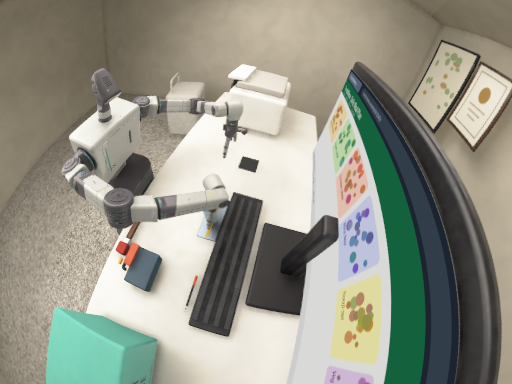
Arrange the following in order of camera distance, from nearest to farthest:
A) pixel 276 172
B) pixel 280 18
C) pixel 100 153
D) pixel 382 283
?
pixel 382 283 < pixel 100 153 < pixel 276 172 < pixel 280 18

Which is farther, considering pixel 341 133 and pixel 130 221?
pixel 341 133

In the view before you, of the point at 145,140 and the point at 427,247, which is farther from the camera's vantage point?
the point at 145,140

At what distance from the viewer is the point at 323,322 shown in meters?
0.40

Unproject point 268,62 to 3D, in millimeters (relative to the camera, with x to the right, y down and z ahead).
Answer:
(180, -1860, 2346)

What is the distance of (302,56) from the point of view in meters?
2.17

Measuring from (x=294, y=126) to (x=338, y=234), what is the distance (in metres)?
1.39

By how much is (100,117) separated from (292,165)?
1200mm

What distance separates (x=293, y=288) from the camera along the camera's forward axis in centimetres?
80.9

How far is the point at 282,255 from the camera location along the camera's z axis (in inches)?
35.55

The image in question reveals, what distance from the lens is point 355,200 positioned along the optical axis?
0.47 meters

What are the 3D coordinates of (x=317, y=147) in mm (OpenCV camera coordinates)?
(336, -243, 1003)

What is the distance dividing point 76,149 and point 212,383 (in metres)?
1.14

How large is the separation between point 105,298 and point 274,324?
796mm

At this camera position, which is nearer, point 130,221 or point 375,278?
point 375,278

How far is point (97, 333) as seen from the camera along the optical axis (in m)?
0.31

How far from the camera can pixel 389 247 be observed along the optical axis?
28.5cm

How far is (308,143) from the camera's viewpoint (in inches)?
61.48

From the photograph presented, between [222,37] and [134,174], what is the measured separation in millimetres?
2448

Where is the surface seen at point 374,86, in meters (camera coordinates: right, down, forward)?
(0.386, -0.343, 0.482)

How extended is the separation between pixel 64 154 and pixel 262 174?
10.046 feet

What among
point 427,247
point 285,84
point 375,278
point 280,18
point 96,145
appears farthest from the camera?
point 280,18

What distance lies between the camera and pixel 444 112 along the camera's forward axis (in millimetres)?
1094
